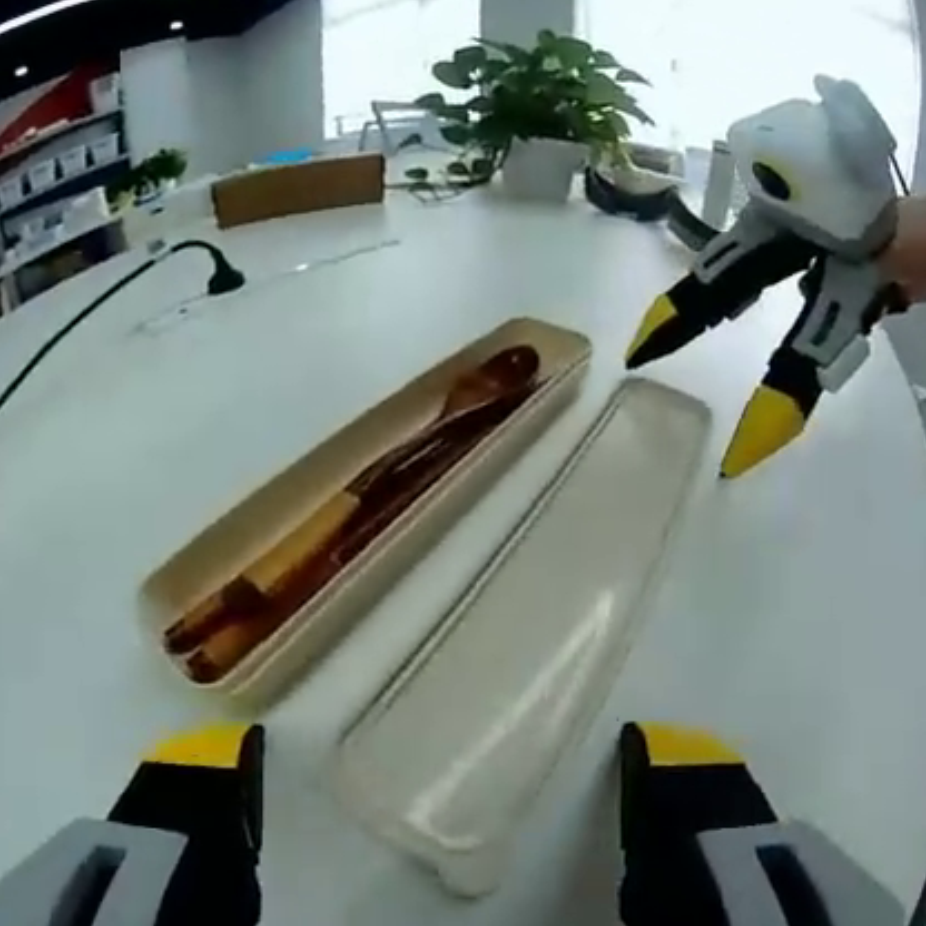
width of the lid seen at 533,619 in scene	5.6 cm
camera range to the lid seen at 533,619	14.6 cm
